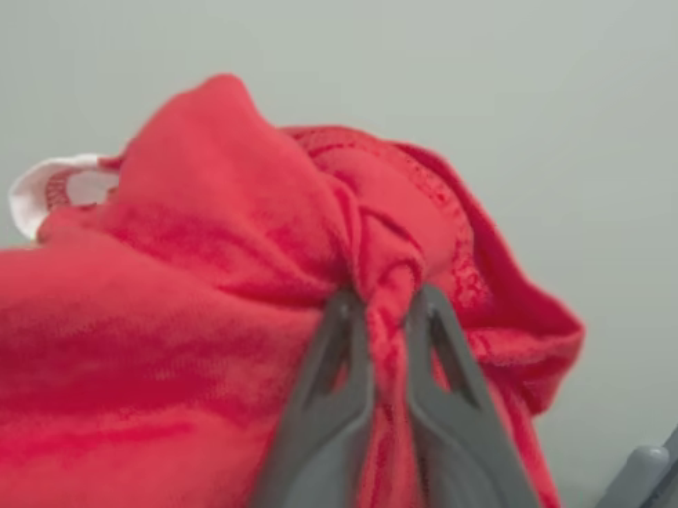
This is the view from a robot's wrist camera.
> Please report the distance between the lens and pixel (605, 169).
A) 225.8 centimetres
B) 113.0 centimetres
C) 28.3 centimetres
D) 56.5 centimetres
D
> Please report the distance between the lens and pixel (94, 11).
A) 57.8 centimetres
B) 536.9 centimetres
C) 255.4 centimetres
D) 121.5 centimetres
A
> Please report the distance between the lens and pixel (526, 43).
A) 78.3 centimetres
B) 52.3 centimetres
B
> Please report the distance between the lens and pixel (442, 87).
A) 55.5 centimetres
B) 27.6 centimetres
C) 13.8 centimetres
A
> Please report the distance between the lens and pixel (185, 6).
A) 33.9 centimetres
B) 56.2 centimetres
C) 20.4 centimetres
B
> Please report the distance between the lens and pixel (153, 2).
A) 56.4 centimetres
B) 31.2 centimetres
A
